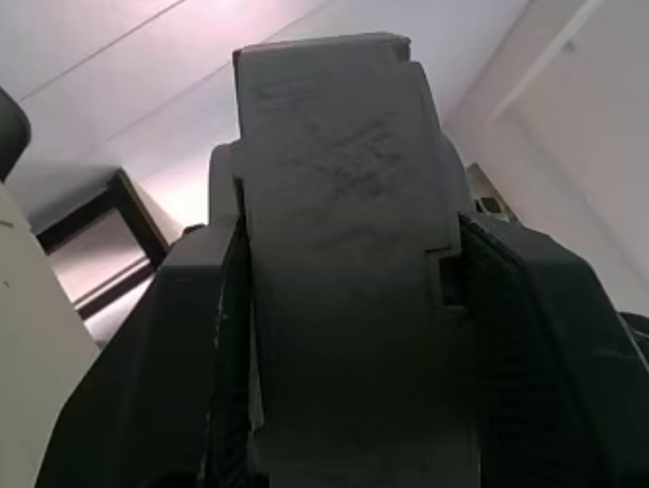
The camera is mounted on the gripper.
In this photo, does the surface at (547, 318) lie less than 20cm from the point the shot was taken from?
yes
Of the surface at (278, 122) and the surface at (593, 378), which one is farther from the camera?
the surface at (278, 122)
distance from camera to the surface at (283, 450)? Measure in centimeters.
9.8cm
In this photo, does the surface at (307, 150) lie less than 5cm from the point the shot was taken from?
no
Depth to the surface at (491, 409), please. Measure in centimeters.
8.6cm
